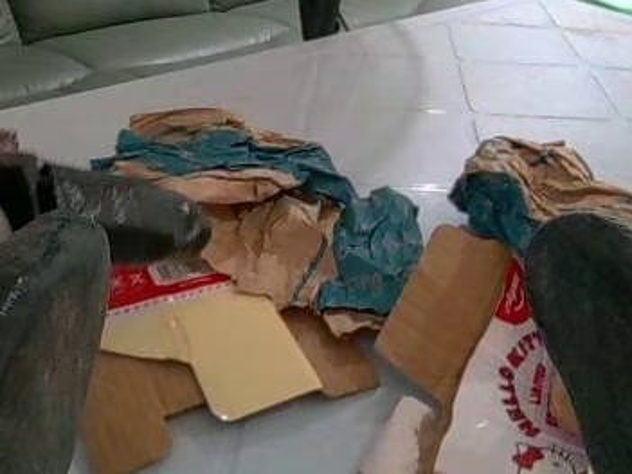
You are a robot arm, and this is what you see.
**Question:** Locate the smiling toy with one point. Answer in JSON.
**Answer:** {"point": null}

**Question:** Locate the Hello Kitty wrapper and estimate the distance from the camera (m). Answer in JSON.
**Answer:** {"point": [512, 399], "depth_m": 0.267}

